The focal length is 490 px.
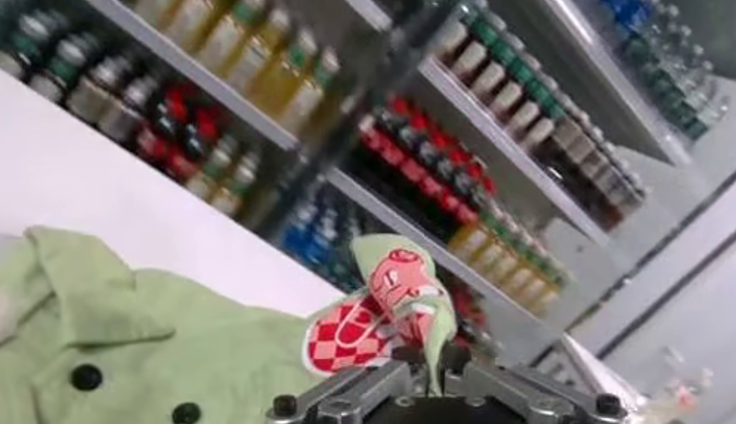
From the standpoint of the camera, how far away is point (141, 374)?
1.009 feet

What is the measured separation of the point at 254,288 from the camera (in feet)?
1.481

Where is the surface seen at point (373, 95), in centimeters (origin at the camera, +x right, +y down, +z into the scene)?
(1.4, -26.2, 110.8)

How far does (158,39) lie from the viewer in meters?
1.073

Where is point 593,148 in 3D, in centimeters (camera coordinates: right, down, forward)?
(66.6, -18.8, 139.0)

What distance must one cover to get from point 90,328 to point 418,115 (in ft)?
3.598

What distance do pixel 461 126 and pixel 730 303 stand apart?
1993mm

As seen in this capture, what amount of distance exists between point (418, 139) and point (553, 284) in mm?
671

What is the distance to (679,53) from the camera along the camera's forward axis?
1.360 meters

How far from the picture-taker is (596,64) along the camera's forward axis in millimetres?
1330

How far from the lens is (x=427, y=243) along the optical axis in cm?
136.5

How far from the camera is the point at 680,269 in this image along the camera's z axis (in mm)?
2349

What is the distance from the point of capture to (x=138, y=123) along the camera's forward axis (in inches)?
45.64

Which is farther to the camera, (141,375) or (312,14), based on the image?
(312,14)

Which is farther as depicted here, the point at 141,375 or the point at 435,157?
the point at 435,157

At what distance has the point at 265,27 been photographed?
1.141 meters

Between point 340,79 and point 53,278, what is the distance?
38.27 inches

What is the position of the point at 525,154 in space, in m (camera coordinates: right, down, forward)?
(0.439, -0.160, 1.327)

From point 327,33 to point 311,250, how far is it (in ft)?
2.037

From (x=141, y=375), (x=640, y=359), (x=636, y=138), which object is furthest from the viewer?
(x=640, y=359)

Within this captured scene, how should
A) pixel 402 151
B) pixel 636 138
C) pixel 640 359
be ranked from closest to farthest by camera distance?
pixel 402 151, pixel 636 138, pixel 640 359

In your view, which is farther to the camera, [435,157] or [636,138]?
[636,138]

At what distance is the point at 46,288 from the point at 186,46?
3.052ft
